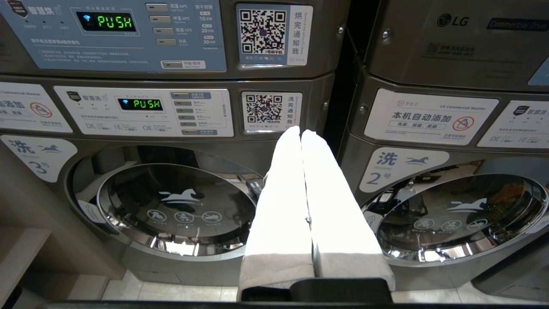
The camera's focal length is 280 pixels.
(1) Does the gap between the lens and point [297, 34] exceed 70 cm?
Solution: no
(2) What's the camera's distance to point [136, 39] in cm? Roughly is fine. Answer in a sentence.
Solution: It's about 38 cm away.
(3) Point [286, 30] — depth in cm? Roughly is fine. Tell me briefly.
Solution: Close to 39 cm.
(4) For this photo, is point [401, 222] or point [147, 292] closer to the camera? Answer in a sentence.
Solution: The closer one is point [401, 222].
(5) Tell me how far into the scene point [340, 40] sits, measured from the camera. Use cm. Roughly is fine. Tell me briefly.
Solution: Approximately 42 cm.
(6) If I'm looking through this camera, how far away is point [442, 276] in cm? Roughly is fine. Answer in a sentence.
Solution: The camera is 106 cm from point [442, 276].
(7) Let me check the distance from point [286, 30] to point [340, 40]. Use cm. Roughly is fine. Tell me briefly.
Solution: About 9 cm apart.
